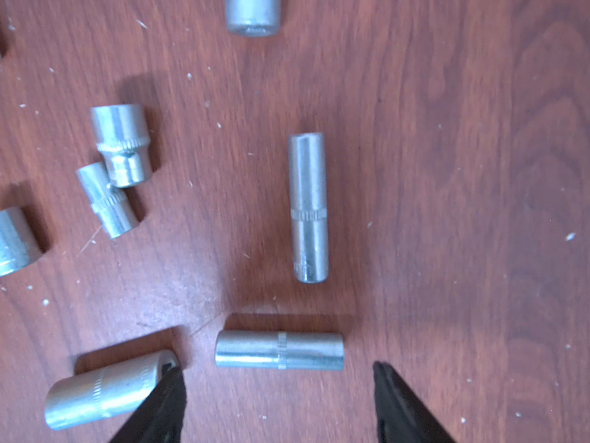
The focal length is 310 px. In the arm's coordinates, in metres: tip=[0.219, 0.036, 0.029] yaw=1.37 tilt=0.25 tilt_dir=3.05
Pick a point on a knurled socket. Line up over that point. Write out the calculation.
Knurled socket: at (279, 349)
Going straight down, the gripper lands at: (289, 358)
Offset right in the image ≈ -0.004 m
Offset up in the image ≈ 0.002 m
Image right, in the arm's axes = (cos(yaw), sin(yaw)) = (cos(1.37), sin(1.37)) = (0.199, 0.980)
Image up, in the arm's axes = (-sin(yaw), cos(yaw)) = (-0.980, 0.199)
Move = offset right * image right + offset up * image up = -0.004 * (0.199, 0.980) + 0.002 * (-0.980, 0.199) = (-0.003, -0.004) m
Target = tip + move = (0.219, 0.036) + (-0.003, -0.004) = (0.216, 0.032) m
Length of the move = sqrt((-0.003)^2 + (-0.004)^2) = 0.005 m
Lined up before the move (within 0.02 m)? 0.005 < 0.02, so yes
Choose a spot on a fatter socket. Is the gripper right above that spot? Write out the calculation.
Fatter socket: at (96, 396)
Going straight down, the gripper lands at: (289, 358)
Offset right in the image ≈ -0.069 m
Offset up in the image ≈ -0.015 m
Image right, in the arm's axes = (cos(yaw), sin(yaw)) = (cos(1.37), sin(1.37)) = (0.199, 0.980)
Image up, in the arm's axes = (-sin(yaw), cos(yaw)) = (-0.980, 0.199)
Move = offset right * image right + offset up * image up = -0.069 * (0.199, 0.980) + (-0.015) * (-0.980, 0.199) = (0.001, -0.071) m
Target = tip + move = (0.219, 0.036) + (0.001, -0.071) = (0.220, -0.035) m
Length of the move = sqrt(0.001^2 + (-0.071)^2) = 0.071 m
Lined up (within 0.02 m)? 0.071 >= 0.02, so no
